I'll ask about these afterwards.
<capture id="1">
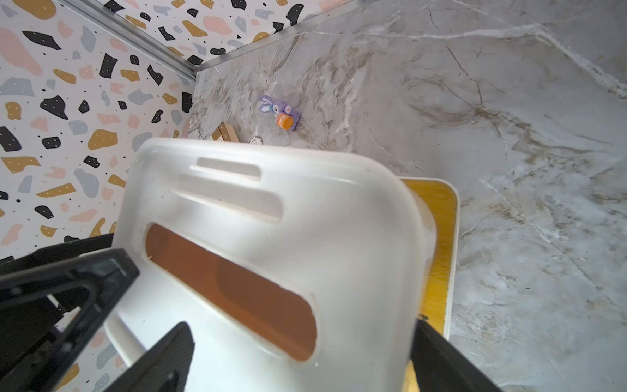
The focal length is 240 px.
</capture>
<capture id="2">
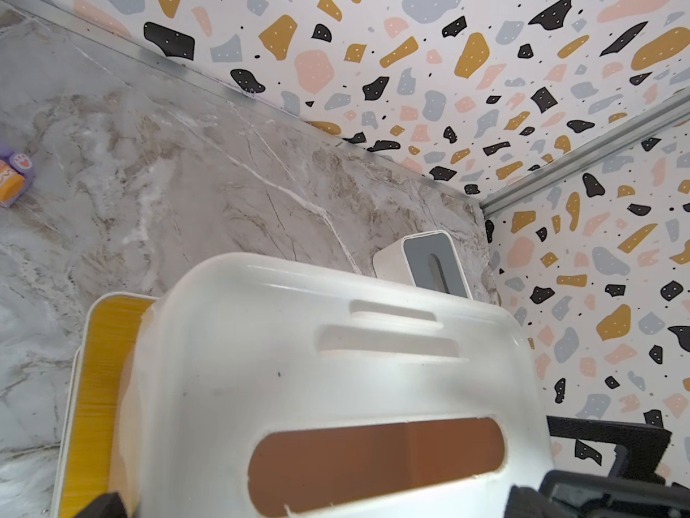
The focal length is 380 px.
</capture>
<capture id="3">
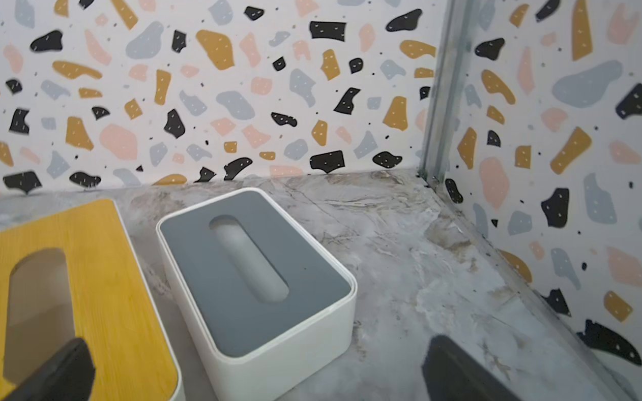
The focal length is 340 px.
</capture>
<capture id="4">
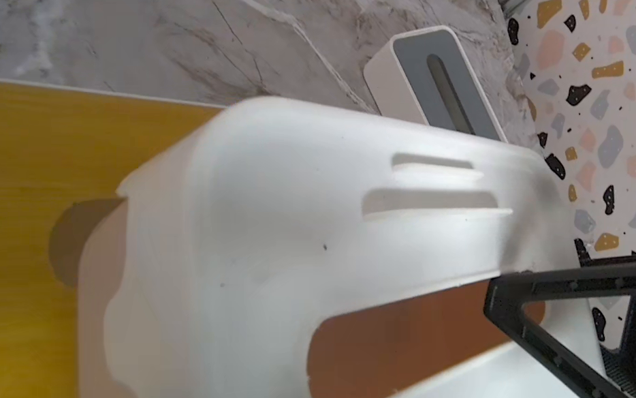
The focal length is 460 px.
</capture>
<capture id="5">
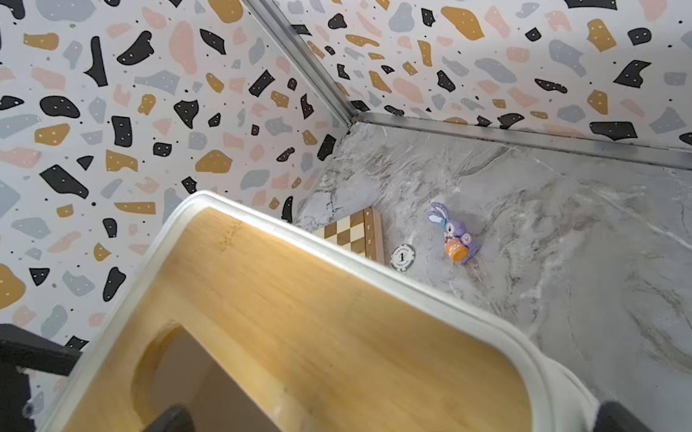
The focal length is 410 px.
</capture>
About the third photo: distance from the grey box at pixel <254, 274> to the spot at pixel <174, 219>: 0.110 m.
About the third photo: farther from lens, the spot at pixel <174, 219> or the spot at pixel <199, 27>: The spot at pixel <199, 27>.
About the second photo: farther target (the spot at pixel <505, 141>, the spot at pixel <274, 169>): The spot at pixel <505, 141>.
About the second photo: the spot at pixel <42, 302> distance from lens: 0.301 m.
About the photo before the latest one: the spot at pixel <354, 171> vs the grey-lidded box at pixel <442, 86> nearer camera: The spot at pixel <354, 171>.
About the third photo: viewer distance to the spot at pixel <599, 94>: 0.355 m.
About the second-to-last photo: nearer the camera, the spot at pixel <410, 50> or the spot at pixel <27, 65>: The spot at pixel <27, 65>.
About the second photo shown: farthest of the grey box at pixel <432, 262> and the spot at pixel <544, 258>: The spot at pixel <544, 258>.
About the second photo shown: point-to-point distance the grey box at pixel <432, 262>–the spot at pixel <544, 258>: 0.312 m.
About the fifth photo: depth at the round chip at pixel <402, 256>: 0.612 m.
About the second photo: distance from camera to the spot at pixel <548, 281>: 0.733 m.
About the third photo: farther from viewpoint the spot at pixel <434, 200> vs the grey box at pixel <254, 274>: The spot at pixel <434, 200>.
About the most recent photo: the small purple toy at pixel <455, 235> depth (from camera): 0.537 m.
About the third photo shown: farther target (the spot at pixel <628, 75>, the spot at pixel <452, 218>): The spot at pixel <452, 218>.
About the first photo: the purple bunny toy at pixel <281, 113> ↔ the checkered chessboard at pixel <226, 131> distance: 0.156 m.
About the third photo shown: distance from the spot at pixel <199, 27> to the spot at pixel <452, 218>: 0.400 m.
